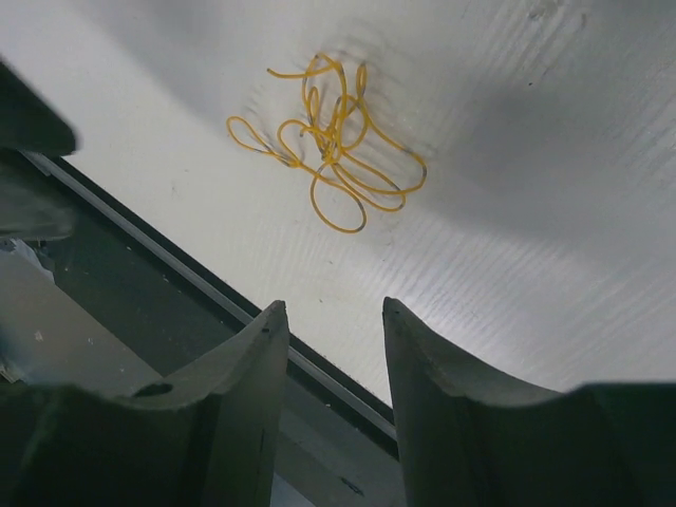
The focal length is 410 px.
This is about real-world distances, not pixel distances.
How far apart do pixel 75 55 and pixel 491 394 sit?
0.291 metres

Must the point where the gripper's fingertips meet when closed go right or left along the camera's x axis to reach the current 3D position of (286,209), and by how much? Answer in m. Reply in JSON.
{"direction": "left", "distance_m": 0.026}

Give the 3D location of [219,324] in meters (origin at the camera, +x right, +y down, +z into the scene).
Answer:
(-0.087, 0.048, 0.299)

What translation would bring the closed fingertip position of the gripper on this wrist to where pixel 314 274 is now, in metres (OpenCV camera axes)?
(-0.013, -0.009, 0.081)

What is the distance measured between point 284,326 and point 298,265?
9.2 cm

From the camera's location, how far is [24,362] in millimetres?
612

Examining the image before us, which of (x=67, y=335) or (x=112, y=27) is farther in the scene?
(x=67, y=335)

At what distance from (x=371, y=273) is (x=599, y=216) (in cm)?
10.2

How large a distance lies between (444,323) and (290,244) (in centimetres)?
9.1

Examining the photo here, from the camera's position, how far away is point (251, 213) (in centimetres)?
23.2

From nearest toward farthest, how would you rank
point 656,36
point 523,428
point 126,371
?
1. point 523,428
2. point 656,36
3. point 126,371

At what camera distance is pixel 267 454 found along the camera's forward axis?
10.9 centimetres

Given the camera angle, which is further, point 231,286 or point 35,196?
point 231,286

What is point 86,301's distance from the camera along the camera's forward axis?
1.276 ft

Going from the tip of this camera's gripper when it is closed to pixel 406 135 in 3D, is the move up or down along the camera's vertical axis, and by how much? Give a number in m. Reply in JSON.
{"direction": "up", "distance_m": 0.068}

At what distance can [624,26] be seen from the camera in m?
0.119

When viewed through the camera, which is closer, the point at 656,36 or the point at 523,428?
the point at 523,428

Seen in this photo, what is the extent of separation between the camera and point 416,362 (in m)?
0.092

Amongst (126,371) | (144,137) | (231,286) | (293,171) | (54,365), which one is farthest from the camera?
(54,365)

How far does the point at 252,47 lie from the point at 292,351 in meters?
0.182

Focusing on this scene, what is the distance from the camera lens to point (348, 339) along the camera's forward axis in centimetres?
24.1

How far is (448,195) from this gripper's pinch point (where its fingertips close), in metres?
0.067

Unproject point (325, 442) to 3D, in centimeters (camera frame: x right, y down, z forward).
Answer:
(-1.0, 13.3, 30.0)

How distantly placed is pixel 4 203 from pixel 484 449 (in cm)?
14.5

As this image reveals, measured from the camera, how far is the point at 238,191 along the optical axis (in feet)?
0.751

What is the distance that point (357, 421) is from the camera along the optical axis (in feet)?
0.902

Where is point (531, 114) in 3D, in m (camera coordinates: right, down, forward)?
(0.066, -0.050, 0.141)
